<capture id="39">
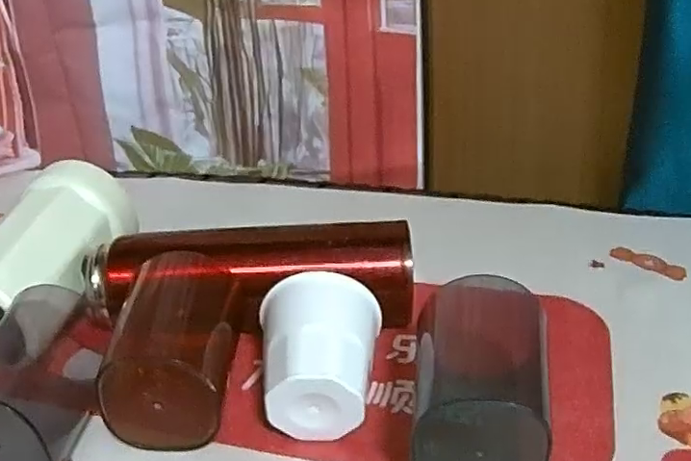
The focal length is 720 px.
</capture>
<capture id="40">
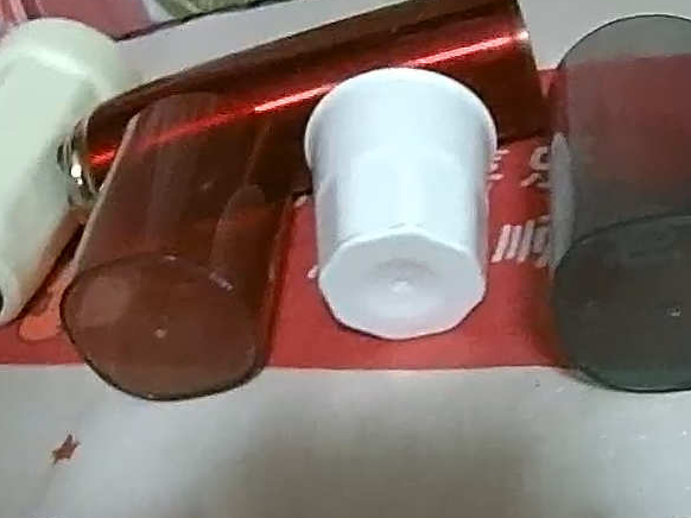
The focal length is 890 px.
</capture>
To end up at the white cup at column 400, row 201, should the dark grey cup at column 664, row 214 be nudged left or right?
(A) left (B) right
A
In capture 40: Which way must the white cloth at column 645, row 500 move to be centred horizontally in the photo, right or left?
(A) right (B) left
B
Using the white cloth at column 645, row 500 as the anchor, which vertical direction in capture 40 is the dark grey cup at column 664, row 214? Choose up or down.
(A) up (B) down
A
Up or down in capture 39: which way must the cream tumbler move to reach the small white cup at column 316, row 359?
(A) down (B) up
A
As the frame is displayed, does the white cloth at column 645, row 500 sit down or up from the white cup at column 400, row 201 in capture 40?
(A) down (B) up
A
